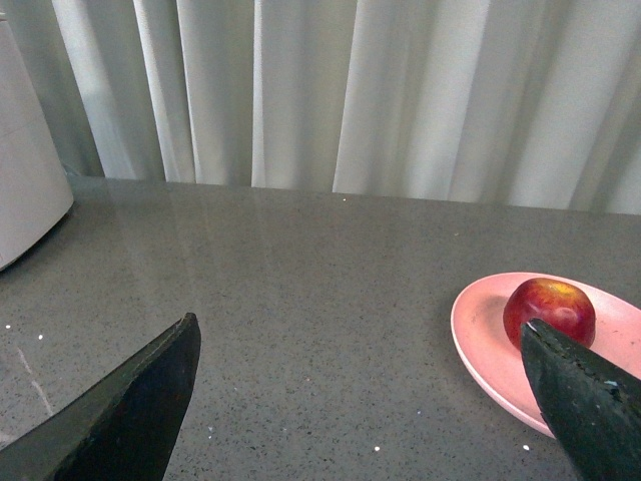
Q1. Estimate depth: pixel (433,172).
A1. About 699 millimeters

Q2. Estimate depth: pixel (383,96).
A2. About 652 millimeters

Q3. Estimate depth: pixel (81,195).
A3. About 759 millimeters

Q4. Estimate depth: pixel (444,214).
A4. About 681 millimeters

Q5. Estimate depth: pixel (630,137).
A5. About 636 millimeters

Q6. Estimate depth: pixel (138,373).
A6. About 76 millimeters

